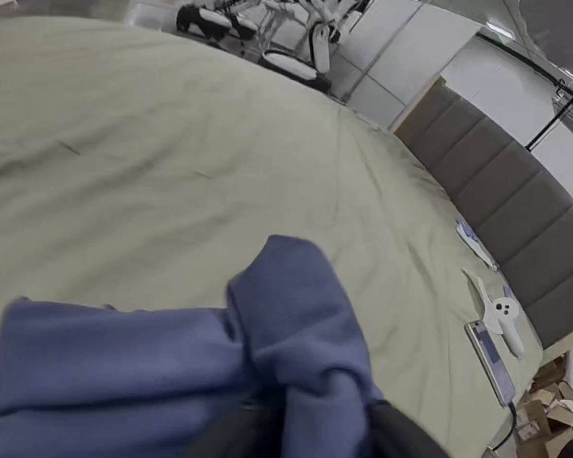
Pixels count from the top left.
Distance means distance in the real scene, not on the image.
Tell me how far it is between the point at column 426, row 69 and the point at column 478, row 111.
199.7 centimeters

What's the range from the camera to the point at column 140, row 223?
20.7 centimeters

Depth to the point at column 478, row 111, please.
86.8 centimeters

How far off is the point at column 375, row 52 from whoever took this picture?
304.3 centimeters

